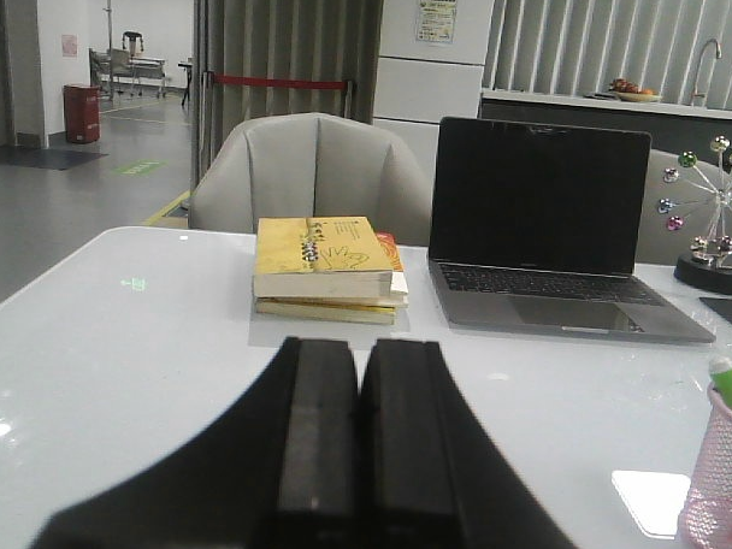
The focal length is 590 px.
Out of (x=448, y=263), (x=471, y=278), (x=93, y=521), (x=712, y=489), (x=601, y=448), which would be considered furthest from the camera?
(x=448, y=263)

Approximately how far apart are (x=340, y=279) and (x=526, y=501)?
21.23 inches

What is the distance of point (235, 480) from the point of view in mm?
75

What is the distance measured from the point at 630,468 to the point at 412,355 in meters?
0.410

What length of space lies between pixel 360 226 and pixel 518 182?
0.246 meters

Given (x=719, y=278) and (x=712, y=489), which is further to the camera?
(x=719, y=278)

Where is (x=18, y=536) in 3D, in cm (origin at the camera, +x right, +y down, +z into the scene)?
(-19.8, 14.9, 34.4)

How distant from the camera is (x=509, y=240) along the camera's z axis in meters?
0.858

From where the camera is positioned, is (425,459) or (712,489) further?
(712,489)

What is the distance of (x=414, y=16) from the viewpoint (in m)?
3.197

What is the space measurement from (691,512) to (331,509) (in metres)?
0.386

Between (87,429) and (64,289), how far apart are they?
0.954 ft

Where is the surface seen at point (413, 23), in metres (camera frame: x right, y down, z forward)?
(0.262, -1.384, 3.212)

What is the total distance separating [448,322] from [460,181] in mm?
250

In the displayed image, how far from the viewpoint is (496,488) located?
79 millimetres

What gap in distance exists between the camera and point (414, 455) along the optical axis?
0.083 metres

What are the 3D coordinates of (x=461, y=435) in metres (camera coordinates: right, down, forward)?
(0.014, 0.024, 0.089)

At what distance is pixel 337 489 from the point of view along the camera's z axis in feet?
0.253

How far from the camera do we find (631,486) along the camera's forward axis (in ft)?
1.417

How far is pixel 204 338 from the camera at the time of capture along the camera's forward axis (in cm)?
59.2

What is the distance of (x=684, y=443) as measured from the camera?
488 millimetres

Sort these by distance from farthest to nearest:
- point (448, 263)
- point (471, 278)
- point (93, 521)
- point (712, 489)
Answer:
1. point (448, 263)
2. point (471, 278)
3. point (712, 489)
4. point (93, 521)

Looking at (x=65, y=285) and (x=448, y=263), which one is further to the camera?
(x=448, y=263)
